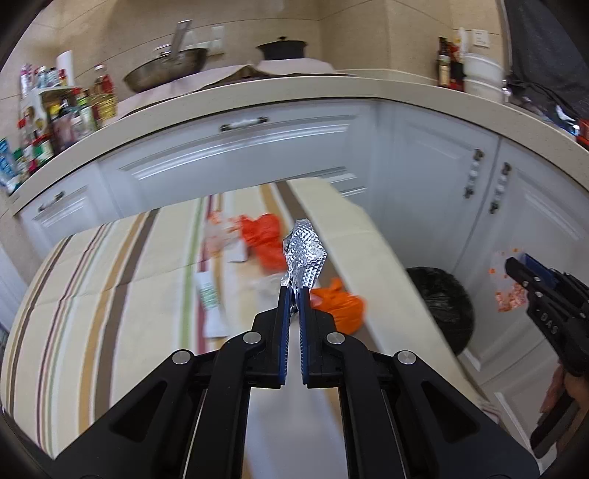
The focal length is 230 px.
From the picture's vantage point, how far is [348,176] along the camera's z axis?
2.344ft

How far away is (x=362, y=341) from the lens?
191mm

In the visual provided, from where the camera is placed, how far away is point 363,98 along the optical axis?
0.559 metres

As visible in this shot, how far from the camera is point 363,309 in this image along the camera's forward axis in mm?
190

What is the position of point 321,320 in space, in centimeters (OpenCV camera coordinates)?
(1.1, 3.6, 9.5)

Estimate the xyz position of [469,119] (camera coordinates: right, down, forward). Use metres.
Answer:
(0.362, -0.247, 0.323)

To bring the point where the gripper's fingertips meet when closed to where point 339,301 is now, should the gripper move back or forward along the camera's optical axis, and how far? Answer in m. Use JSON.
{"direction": "forward", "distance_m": 0.059}

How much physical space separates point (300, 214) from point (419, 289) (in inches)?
16.73

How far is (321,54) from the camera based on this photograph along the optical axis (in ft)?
2.921

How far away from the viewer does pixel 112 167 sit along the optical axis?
1.344 feet

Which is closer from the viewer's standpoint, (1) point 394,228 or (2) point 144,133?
(2) point 144,133

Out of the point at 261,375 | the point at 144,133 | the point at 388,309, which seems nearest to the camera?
the point at 261,375

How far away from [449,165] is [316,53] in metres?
0.929

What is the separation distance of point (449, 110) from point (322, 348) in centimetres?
54.2

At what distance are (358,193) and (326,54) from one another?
2.522 feet

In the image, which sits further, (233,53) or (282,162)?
(233,53)

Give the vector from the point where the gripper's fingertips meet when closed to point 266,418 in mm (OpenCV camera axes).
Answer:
(-24, 112, 11)

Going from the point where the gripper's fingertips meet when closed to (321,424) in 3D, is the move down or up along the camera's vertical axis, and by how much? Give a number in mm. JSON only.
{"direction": "down", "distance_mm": 112}

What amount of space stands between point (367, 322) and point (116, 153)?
0.611 m

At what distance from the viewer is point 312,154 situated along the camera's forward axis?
2.032 ft

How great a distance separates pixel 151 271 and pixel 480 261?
68.5cm

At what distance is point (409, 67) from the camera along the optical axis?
0.592 m

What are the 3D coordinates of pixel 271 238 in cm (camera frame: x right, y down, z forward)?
(-2.9, 0.0, 26.2)

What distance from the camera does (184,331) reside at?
0.689ft

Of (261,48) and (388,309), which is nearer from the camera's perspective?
(388,309)

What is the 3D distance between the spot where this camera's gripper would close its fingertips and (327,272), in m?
0.138

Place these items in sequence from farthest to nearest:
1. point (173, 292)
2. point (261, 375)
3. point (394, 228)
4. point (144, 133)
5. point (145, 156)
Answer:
point (394, 228) > point (145, 156) > point (144, 133) > point (173, 292) > point (261, 375)
